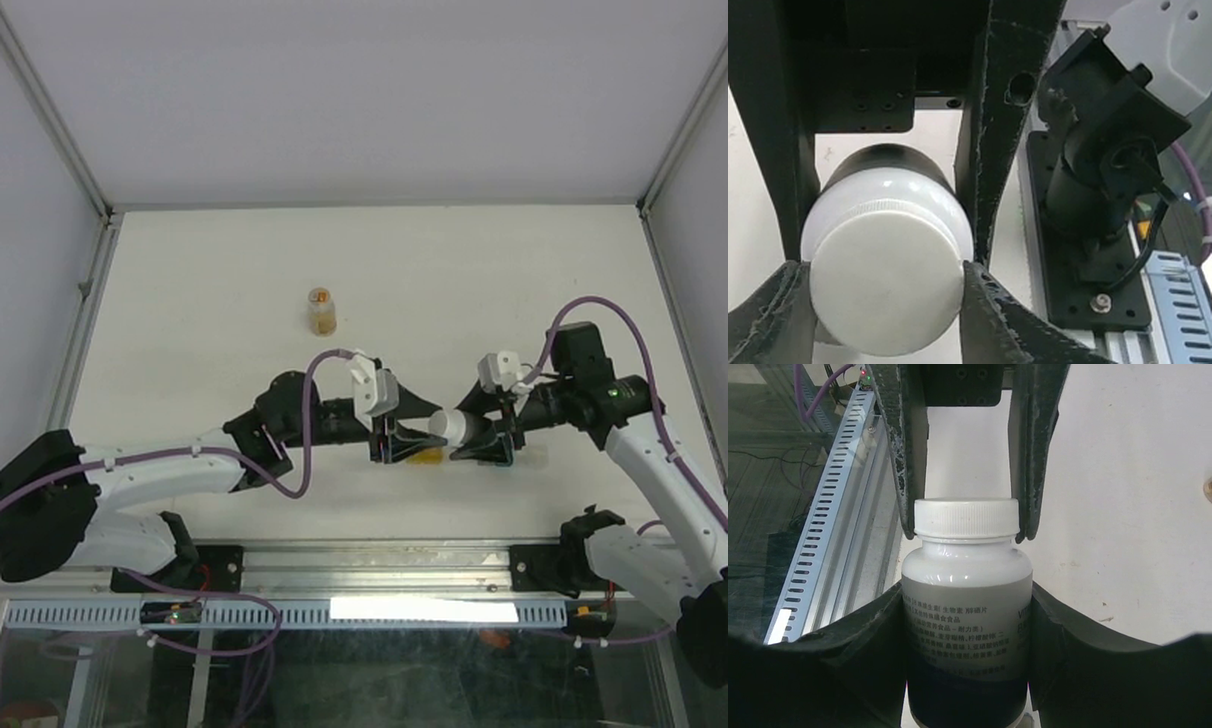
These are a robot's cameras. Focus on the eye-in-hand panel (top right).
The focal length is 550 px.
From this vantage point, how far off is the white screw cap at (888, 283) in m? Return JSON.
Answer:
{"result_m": 0.136}
